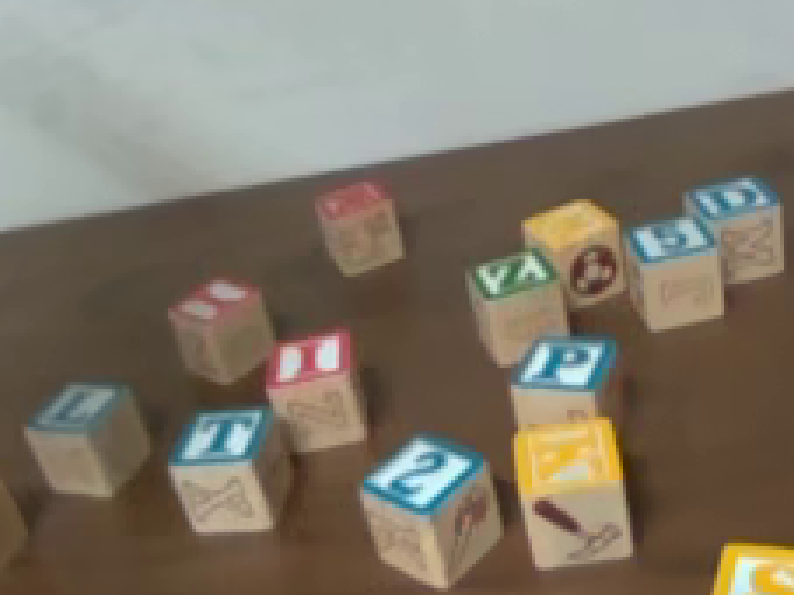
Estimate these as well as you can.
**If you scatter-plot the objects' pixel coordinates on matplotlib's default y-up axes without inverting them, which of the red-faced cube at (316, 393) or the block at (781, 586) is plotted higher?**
the block

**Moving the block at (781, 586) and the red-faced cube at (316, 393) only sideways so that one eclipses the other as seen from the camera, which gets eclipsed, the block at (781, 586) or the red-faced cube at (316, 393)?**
the red-faced cube

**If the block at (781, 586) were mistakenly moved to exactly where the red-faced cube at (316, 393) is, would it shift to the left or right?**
left

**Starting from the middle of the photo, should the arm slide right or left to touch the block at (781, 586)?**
right

